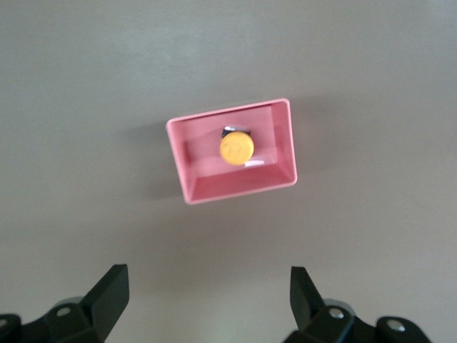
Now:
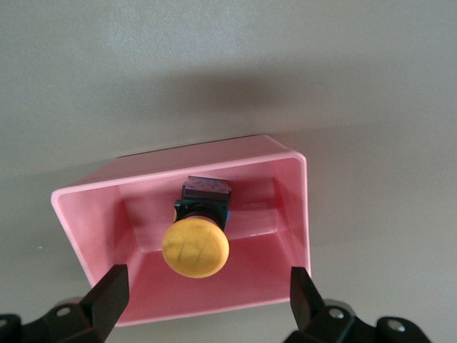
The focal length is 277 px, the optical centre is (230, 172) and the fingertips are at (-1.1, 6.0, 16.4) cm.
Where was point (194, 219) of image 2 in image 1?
[236, 131]
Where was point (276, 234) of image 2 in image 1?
[276, 163]
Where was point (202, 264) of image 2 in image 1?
[241, 154]
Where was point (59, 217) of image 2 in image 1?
[170, 136]
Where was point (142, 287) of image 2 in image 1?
[201, 188]
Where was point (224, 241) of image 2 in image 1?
[251, 142]
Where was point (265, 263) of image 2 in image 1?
[271, 174]
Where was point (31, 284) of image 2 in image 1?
[126, 202]
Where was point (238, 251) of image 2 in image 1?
[255, 171]
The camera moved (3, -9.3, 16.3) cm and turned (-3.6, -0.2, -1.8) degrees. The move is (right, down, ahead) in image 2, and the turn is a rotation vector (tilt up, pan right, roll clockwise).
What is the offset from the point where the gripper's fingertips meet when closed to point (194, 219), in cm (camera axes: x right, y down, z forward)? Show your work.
Match in image 1: (236, 131)
Lens distortion: small
With the camera's turn undone = (236, 131) rotated by (3.6, 0.2, 1.8) degrees = (239, 113)
Disparity in y = 113 - 219 = -106 px
Pixels from centre = 113 - 172 = -59 px
Depth = (focal length * move down - pixels from centre * move ahead) / disparity = (277 * (-9.3) - (-59) * 16.3) / (-106) = (-2576.1 - (-961.7)) / (-106) = -1614.4 / (-106) = 15.2 cm
Right of the camera = (x - centre x) * depth / focal length = (194 - 230) * 15.2 / 277 = -2.0 cm
Down from the camera = (y - centre y) * depth / focal length = (219 - 172) * 15.2 / 277 = 2.6 cm
Offset = (right, down, depth) - fingertips = (-2.0, 2.6, 15.2) - (-1.1, 6.0, 16.4) = (-0.9, -3.4, -1.2) cm
Between the fingers? no
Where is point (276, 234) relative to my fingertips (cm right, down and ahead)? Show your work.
Match in image 1: (276, 163)
Lens distortion: small
With the camera's turn undone = (276, 163) rotated by (3.6, 0.2, 1.8) degrees = (278, 147)
Disparity in y = 147 - 234 = -87 px
Pixels from centre = 147 - 172 = -25 px
Depth = (focal length * move down - pixels from centre * move ahead) / disparity = (277 * (-9.3) - (-25) * 16.3) / (-87) = (-2576.1 - (-407.5)) / (-87) = -2168.6 / (-87) = 24.9 cm
Right of the camera = (x - centre x) * depth / focal length = (276 - 230) * 24.9 / 277 = 4.1 cm
Down from the camera = (y - centre y) * depth / focal length = (234 - 172) * 24.9 / 277 = 5.6 cm
Offset = (right, down, depth) - fingertips = (4.1, 5.6, 24.9) - (-1.1, 6.0, 16.4) = (5.2, -0.4, 8.5) cm
Between the fingers? no
